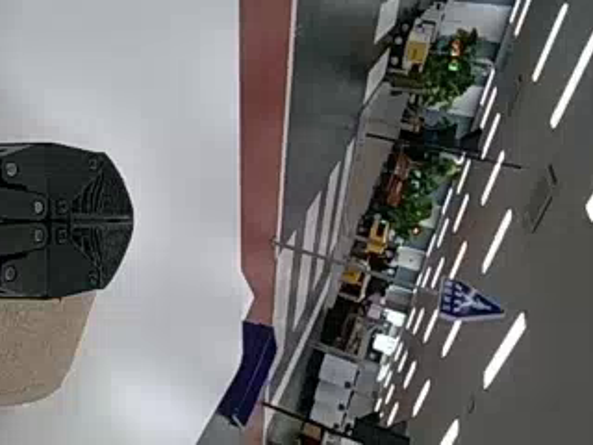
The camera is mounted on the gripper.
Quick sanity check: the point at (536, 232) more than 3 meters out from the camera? Yes.
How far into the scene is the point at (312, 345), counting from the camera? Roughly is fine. 7.7 meters.
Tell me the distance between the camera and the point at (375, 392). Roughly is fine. 8.9 meters.
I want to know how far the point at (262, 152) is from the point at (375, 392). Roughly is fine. 7.5 meters.
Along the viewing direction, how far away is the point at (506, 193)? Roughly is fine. 6.9 meters.
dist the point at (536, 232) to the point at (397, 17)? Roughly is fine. 4.5 meters.
